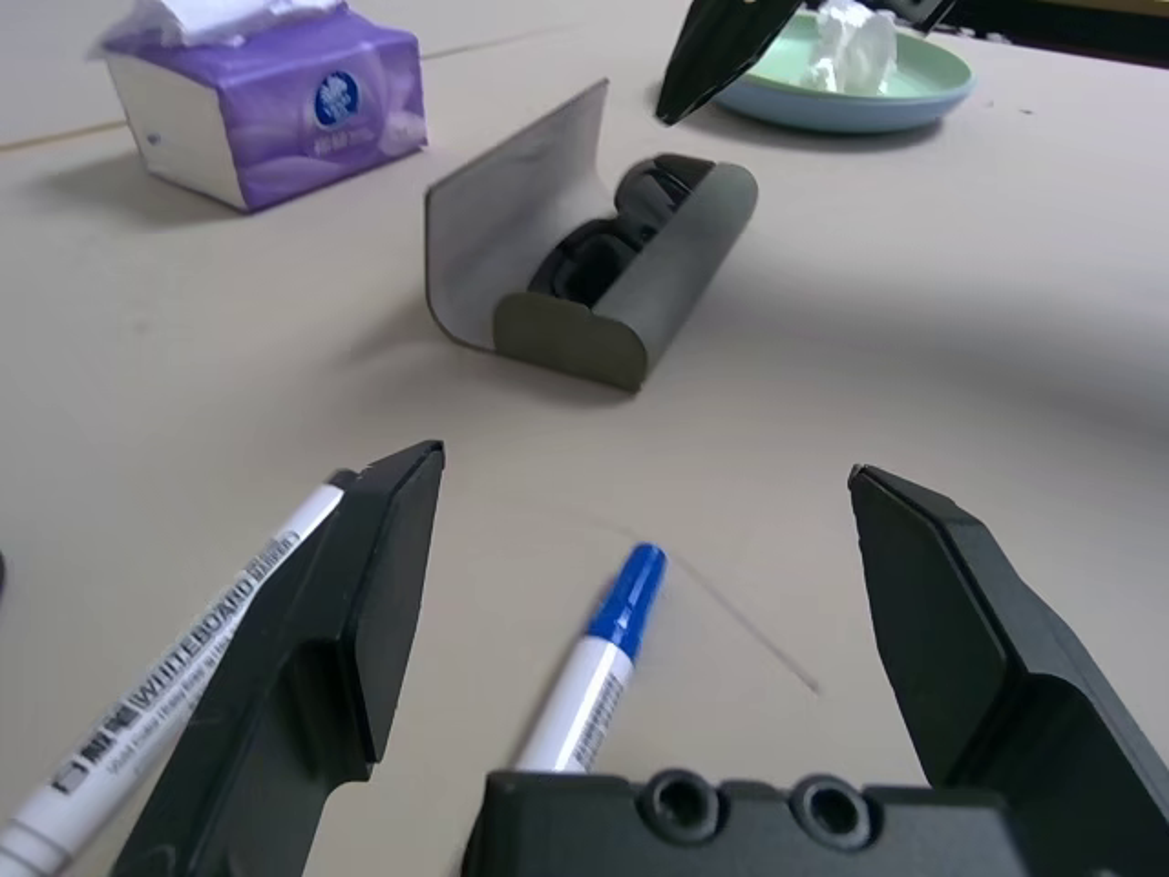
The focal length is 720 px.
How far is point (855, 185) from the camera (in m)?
0.382
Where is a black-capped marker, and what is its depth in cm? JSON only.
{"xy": [176, 686], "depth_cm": 15.0}
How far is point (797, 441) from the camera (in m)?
0.229
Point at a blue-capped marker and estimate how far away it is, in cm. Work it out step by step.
Position in the image: (600, 667)
Edge pixels: (571, 650), (629, 678)
Size in pixels = √((629 − 571)² + (678 − 650)²) = 64 px
True size ≈ 1.4 cm
Depth = focal length × true size / size in pixels = 720 × 1.4 / 64 = 15.7 cm
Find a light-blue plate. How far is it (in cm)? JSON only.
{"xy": [852, 114], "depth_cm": 42.1}
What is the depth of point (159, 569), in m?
0.187
